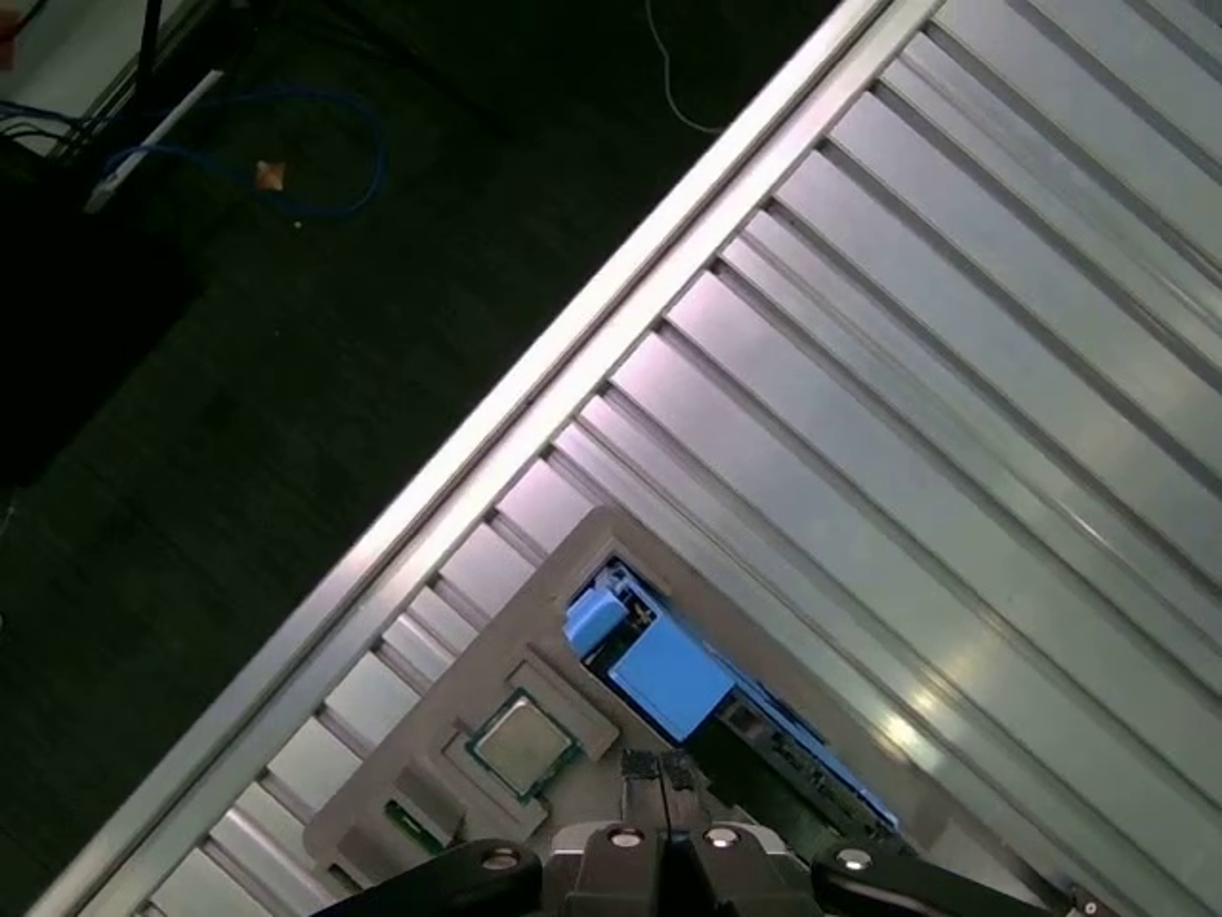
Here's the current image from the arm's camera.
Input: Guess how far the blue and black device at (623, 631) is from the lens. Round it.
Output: about 19 centimetres
